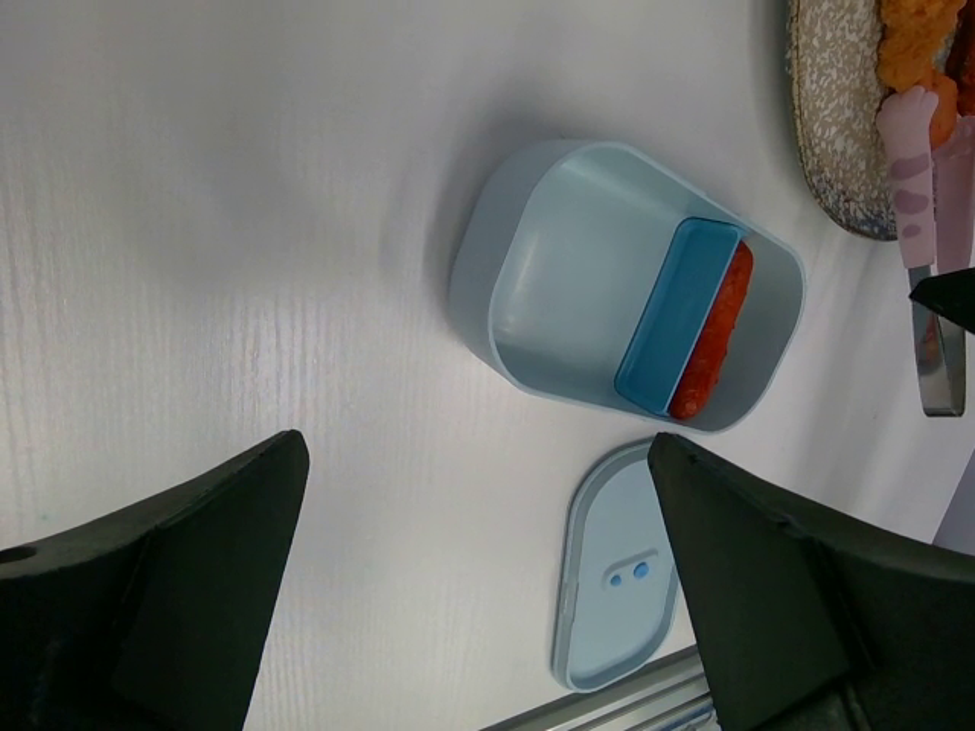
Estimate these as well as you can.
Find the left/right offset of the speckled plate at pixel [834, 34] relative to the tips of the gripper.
17.6 cm right
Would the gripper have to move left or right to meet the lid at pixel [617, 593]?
right
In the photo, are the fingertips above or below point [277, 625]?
above
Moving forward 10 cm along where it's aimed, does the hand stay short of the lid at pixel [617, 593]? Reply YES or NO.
NO
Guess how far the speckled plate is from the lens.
about 29.9 cm
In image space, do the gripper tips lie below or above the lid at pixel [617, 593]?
above
